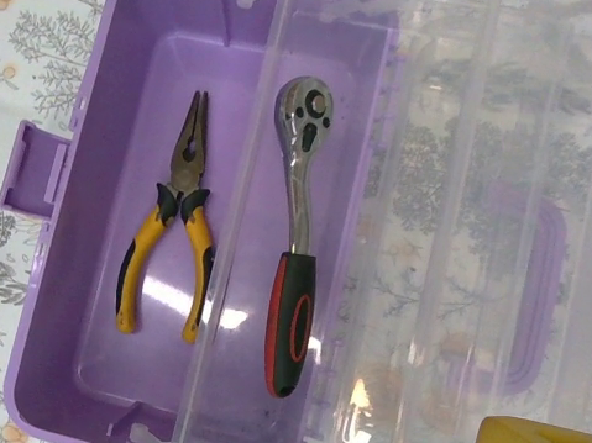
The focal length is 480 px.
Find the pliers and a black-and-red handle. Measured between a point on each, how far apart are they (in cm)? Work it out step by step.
Pliers: at (182, 195), depth ~ 31.0 cm
Black-and-red handle: at (292, 302), depth ~ 21.5 cm
Offset across the image ~ 8.4 cm
Depth offset = 31.0 - 21.5 = 9.5 cm
Distance = sqrt(offset across the image**2 + depth offset**2) = sqrt(8.4**2 + 9.5**2) = 12.7 cm
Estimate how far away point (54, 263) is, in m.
0.26
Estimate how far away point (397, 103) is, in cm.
25.0
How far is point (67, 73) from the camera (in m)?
0.33
